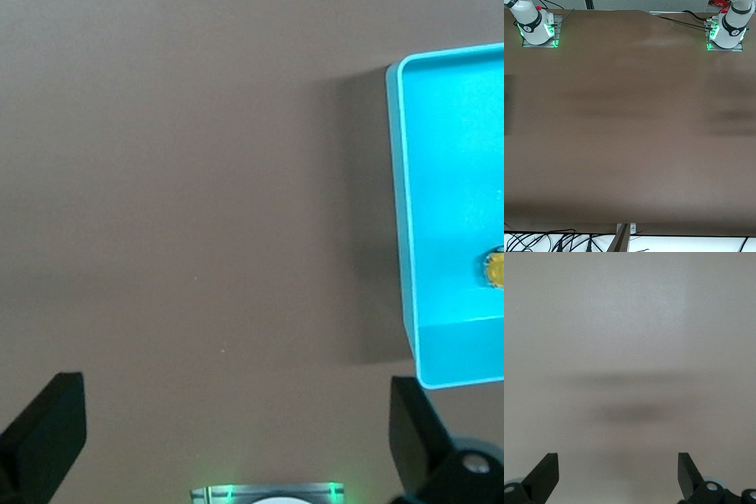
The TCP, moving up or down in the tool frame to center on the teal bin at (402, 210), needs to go 0.4 inches up.
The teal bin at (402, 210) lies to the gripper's right.
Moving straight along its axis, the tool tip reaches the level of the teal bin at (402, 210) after 13.3 inches.
